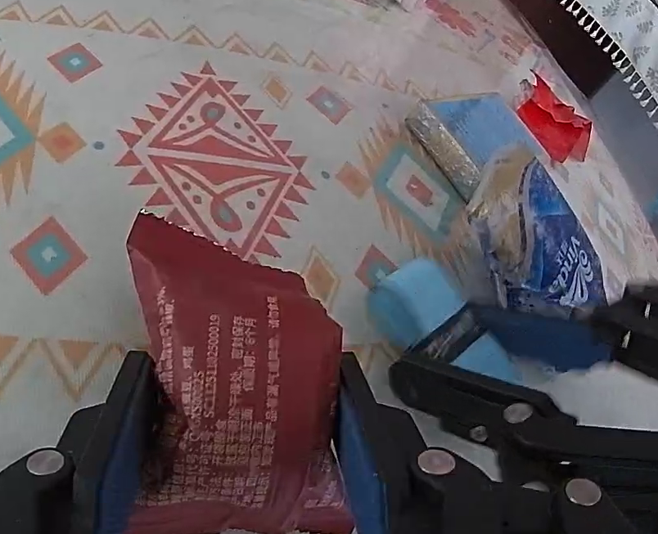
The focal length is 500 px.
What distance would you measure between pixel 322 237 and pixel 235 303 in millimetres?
80

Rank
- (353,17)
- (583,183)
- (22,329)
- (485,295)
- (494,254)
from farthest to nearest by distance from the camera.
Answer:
(583,183)
(353,17)
(485,295)
(494,254)
(22,329)

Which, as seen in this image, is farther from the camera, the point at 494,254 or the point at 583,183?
the point at 583,183

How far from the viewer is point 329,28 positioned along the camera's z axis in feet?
0.889

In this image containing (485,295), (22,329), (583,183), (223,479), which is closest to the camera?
(223,479)

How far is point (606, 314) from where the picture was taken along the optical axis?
0.509 ft

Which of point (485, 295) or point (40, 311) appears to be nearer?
point (40, 311)

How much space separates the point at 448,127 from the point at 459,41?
0.171m

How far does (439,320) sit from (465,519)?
0.102m

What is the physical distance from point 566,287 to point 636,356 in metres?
0.046

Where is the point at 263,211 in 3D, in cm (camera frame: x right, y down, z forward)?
(-2.3, -2.0, 17.6)

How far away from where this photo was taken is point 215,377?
3.88 inches

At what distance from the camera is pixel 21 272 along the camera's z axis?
0.401 feet

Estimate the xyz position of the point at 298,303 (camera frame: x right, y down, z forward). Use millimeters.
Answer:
(-7, 8, 112)

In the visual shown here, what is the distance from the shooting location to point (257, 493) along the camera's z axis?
97 millimetres

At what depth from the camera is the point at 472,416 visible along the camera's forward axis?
5.27 inches

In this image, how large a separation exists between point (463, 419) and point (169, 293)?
0.292ft

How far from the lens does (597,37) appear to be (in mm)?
1067

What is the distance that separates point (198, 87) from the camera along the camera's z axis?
19.3 centimetres

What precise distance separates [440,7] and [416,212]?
26.5 centimetres

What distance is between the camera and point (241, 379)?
3.92 inches

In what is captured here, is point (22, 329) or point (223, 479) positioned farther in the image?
point (22, 329)

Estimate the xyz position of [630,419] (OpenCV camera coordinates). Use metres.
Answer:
(0.164, 0.082, 0.226)
